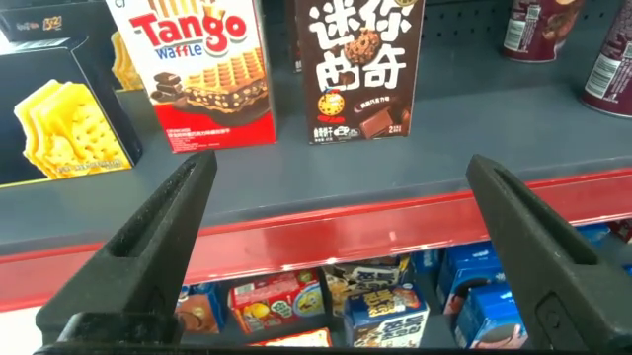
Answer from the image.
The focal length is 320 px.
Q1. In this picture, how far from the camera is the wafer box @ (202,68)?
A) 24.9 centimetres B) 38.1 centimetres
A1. A) 24.9 centimetres

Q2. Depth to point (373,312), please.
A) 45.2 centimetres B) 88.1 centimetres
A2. A) 45.2 centimetres

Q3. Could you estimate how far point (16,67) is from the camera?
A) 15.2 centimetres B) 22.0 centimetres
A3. B) 22.0 centimetres

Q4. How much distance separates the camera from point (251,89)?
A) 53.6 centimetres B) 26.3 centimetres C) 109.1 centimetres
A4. B) 26.3 centimetres

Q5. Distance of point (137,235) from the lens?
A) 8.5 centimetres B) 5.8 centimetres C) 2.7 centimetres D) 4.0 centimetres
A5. A) 8.5 centimetres

